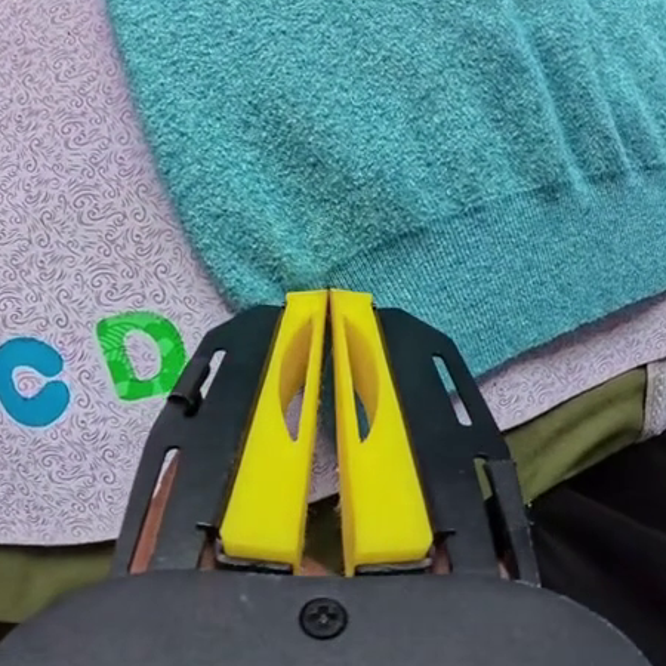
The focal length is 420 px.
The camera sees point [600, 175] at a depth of 201 mm.
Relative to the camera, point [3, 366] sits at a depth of 170 mm.
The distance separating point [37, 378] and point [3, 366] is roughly 21 mm.
